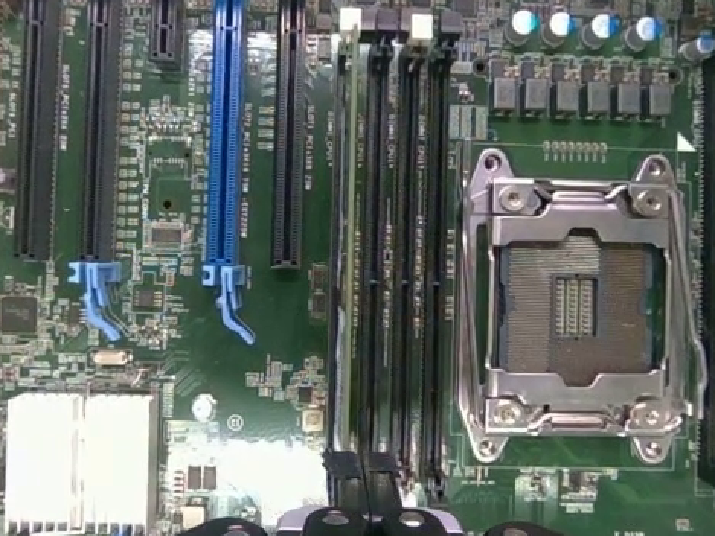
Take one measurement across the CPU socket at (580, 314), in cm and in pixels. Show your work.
Physical span ≈ 8.3 cm
Edge pixels: (580, 434), (582, 181)
Span in pixels = √((582 - 580)² + (434 - 181)²) = 253 px
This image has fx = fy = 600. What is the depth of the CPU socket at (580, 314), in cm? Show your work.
Distance = focal length × physical span / span in pixels = 600 × 8.3 / 253 = 19.7 cm
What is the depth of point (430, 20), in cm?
18.2
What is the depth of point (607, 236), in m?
0.193
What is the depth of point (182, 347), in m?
0.196
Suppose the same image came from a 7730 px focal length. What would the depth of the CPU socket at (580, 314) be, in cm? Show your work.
Distance = focal length × physical span / span in pixels = 7730 × 8.3 / 253 = 253.6 cm
